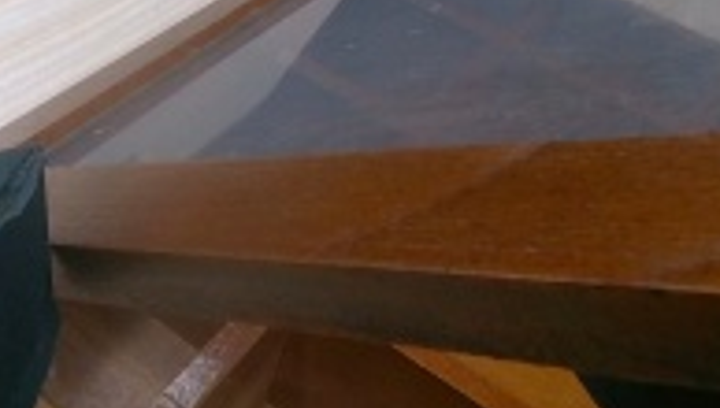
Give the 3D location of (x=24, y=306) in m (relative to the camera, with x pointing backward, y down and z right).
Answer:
(-0.086, 0.012, -0.037)

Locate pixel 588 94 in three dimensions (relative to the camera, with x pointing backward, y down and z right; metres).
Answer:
(-0.132, -0.017, 0.035)

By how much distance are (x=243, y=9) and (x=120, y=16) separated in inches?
3.49

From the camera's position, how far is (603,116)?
11.8cm

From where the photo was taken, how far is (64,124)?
194mm

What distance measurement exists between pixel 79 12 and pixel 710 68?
0.26 metres

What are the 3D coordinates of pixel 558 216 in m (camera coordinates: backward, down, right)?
(-0.076, 0.001, 0.017)

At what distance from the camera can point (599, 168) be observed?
8.1cm

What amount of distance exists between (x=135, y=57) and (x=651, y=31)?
131 mm

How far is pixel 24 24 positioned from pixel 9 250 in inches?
9.66

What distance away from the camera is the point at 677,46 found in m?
0.14

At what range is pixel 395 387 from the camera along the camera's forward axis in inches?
7.35

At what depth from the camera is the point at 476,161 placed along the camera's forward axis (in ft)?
0.29

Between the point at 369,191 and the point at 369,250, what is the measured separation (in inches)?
0.48

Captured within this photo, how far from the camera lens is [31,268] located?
88 millimetres

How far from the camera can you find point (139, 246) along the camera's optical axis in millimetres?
95

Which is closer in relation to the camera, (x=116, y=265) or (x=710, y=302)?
(x=710, y=302)

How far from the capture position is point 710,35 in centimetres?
13.9
